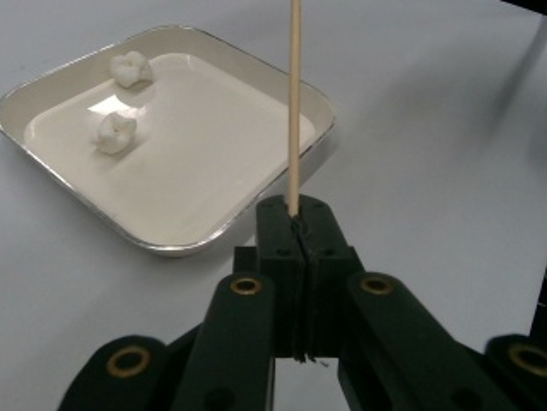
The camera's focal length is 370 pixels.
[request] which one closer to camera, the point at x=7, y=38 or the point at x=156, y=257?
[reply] point at x=156, y=257
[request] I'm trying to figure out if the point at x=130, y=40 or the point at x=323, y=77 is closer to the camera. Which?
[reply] point at x=130, y=40
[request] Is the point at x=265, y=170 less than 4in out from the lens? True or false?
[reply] False.
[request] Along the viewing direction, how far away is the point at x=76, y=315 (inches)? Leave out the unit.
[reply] 5.8
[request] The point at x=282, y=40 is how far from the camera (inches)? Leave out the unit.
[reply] 12.2
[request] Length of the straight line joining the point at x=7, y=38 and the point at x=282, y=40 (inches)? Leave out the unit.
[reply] 8.2
